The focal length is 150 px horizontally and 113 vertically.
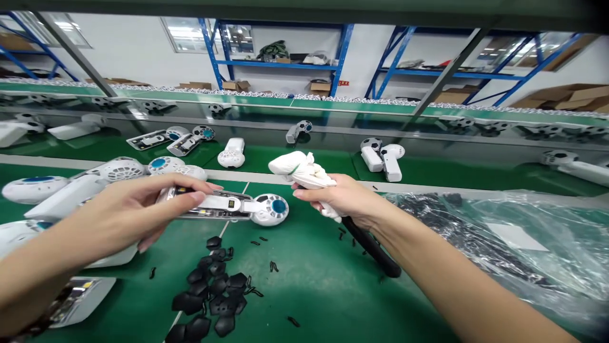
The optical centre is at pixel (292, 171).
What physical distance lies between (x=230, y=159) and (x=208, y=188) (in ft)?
0.747

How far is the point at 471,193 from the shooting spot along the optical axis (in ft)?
1.118

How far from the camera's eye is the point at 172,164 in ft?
1.054

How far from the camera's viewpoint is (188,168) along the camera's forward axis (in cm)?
30.1

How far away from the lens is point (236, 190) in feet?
1.171

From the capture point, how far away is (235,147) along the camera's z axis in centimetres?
41.6

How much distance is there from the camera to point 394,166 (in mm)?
369

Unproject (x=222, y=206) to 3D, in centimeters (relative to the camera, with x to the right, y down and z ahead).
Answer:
(-8.5, 5.7, 17.9)

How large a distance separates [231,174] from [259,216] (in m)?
0.217

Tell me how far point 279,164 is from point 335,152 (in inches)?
13.90

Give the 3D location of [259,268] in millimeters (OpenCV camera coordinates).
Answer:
(-45, 179, 203)

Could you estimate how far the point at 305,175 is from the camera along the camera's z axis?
0.189 meters

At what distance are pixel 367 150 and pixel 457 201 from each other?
0.248m

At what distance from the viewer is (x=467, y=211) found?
0.296 m

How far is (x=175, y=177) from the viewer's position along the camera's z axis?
142mm

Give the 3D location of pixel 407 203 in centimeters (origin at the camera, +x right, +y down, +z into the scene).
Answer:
(23.9, 9.0, 30.7)
